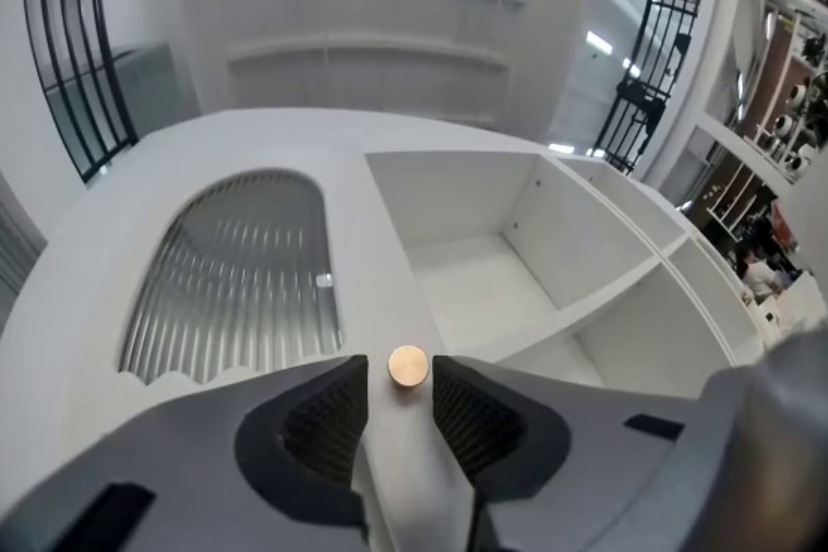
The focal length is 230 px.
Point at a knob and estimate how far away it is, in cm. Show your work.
Pixel: (408, 368)
Edge pixels: (408, 345), (408, 389)
Span in pixels = 389 - 345 = 44 px
Actual span: about 1.8 cm
Depth = focal length * actual span / span in pixels = 230 * 1.8 / 44 = 9.4 cm
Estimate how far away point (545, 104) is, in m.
3.74
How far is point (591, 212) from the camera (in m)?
0.34
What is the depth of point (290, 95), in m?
3.27
